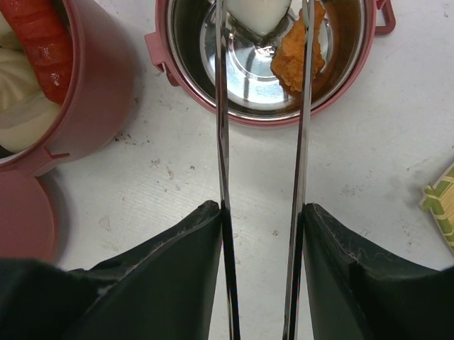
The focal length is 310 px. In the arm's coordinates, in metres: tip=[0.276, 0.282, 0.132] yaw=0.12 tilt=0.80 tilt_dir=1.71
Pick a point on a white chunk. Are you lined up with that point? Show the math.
White chunk: at (22, 124)
Where the gripper would land if it went straight down: (266, 179)
Offset right in the image ≈ -0.158 m
Offset up in the image ≈ 0.043 m
Image right, in the arm's axes = (cos(yaw), sin(yaw)) = (cos(0.12), sin(0.12)) = (0.993, 0.120)
Image up, in the arm's axes = (-sin(yaw), cos(yaw)) = (-0.120, 0.993)
Move = offset right · image right + offset up · image up = -0.158 · (0.993, 0.120) + 0.043 · (-0.120, 0.993) = (-0.162, 0.024) m
New position = tip + move = (0.276, 0.282) + (-0.162, 0.024) = (0.114, 0.306) m
Length of the move = √((-0.162)² + 0.024²) = 0.164 m
Lined up (within 0.02 m)? 0.164 ≥ 0.02, so no
